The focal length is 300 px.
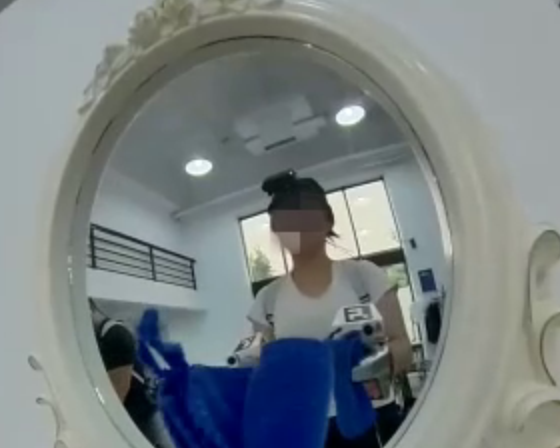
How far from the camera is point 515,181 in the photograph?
228 millimetres

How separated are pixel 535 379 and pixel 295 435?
22.0 cm

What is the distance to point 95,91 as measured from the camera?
39.9cm

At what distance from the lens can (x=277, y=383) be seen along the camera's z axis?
0.084 m

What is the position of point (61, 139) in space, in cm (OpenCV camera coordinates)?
(-31.3, -14.7, 40.7)

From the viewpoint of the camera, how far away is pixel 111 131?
428 millimetres

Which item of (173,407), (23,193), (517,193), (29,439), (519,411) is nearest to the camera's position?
(173,407)

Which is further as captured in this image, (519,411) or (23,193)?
(23,193)

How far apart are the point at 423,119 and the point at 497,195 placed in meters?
0.086

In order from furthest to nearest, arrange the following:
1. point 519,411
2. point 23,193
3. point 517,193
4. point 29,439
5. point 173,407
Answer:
point 23,193 > point 29,439 > point 517,193 > point 519,411 > point 173,407

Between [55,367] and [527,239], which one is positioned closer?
[527,239]

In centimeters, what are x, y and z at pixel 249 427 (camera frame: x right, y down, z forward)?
(-0.9, 6.0, 7.6)

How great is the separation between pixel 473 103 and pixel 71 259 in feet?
1.621

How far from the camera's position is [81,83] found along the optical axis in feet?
1.445

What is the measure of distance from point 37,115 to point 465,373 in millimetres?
697

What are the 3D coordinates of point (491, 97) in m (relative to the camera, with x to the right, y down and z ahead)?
(0.189, -0.129, 0.263)

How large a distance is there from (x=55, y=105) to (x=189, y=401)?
564mm

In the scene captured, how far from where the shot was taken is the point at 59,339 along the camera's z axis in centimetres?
30.8

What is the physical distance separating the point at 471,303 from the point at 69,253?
1.541 feet

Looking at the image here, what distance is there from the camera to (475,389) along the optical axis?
7.14 inches

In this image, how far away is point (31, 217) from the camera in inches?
15.32

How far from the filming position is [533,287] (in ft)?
0.640

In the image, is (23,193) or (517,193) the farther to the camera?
(23,193)
